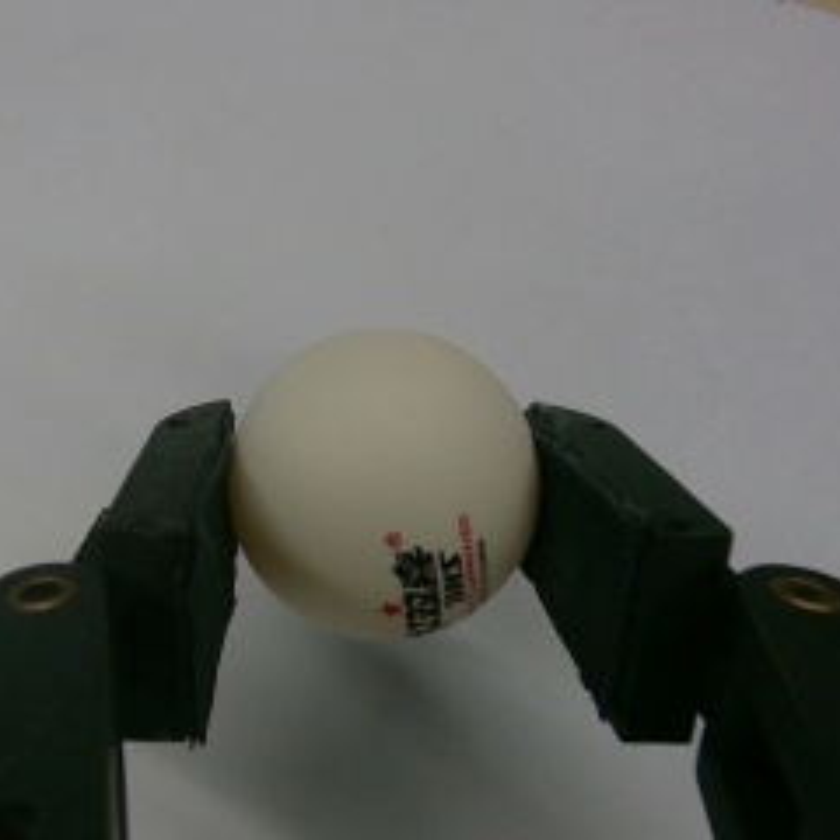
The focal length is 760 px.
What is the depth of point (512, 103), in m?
0.211
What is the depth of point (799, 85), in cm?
21.9
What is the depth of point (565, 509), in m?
0.083
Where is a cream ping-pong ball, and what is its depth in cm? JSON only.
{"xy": [383, 488], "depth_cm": 7.4}
